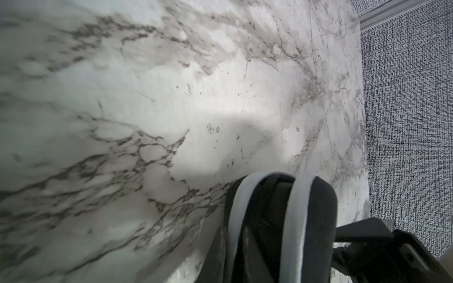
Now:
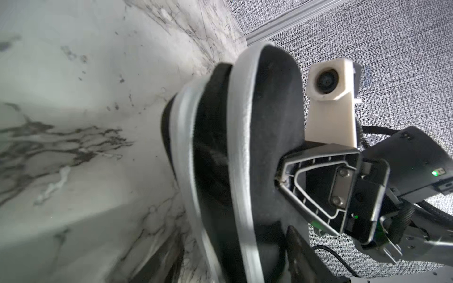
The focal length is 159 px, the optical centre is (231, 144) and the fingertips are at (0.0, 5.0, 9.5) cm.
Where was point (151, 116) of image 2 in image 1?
[254, 162]
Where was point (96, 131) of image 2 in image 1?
[219, 187]
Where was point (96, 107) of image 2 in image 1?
[221, 167]
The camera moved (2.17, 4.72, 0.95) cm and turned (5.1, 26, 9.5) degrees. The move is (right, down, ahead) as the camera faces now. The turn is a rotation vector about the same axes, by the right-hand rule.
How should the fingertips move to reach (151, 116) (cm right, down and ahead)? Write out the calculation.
Same point in image 1: (254, 162)
Lens distortion: small
Without the rotation = (254, 162) rotated by (-5.1, -26, -9.5) degrees = (184, 180)
Shift in y = 180 - 116 = 64 px
Pixels from centre = 180 - 144 = 36 px
Depth = (focal length * move down - pixels from centre * move ahead) / shift = (159 * 4.72 - 36 * 0.95) / 64 = (750.48 - 34.2) / 64 = 716.28 / 64 = 11.2 cm
Right of the camera = (x - centre x) * depth / focal length = (151 - 231) * 11.2 / 159 = -5.6 cm
Down from the camera = (y - centre y) * depth / focal length = (116 - 144) * 11.2 / 159 = -2.0 cm
From the fingertips = (right, down, depth) - fingertips = (-5.6, -2.0, 11.2) - (0.0, 5.0, 9.5) = (-5.6, -7.0, 1.7) cm
If I closed now, would that point be between the fingertips? no
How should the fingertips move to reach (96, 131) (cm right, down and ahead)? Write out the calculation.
Same point in image 1: (219, 187)
Lens distortion: small
Without the rotation = (219, 187) rotated by (-5.1, -26, -9.5) degrees = (147, 219)
Shift in y = 219 - 131 = 88 px
Pixels from centre = 219 - 144 = 75 px
Depth = (focal length * move down - pixels from centre * move ahead) / shift = (159 * 4.72 - 75 * 0.95) / 88 = (750.48 - 71.25) / 88 = 679.23 / 88 = 7.7 cm
Right of the camera = (x - centre x) * depth / focal length = (96 - 231) * 7.7 / 159 = -6.5 cm
Down from the camera = (y - centre y) * depth / focal length = (131 - 144) * 7.7 / 159 = -0.6 cm
From the fingertips = (right, down, depth) - fingertips = (-6.5, -0.6, 7.7) - (0.0, 5.0, 9.5) = (-6.5, -5.6, -1.8) cm
If I closed now, would that point be between the fingertips? no
